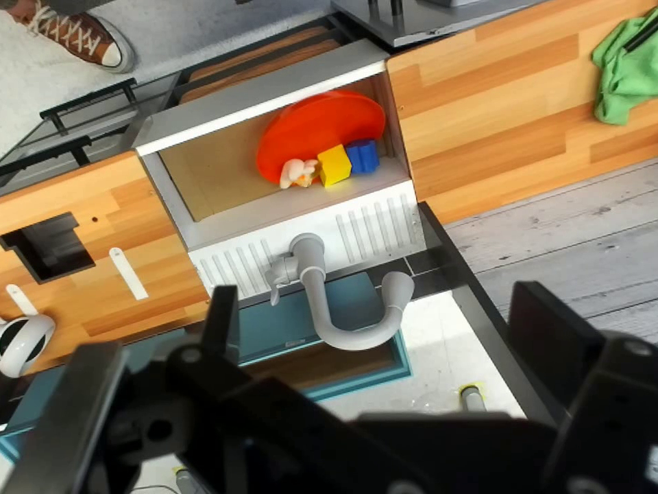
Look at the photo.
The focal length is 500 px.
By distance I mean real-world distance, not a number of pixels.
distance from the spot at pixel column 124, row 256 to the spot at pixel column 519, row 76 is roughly 578 millimeters
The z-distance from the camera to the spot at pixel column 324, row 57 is 734 millimeters.
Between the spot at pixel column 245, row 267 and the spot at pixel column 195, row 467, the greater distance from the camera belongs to the spot at pixel column 245, row 267.
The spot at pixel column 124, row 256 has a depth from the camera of 704 millimeters.
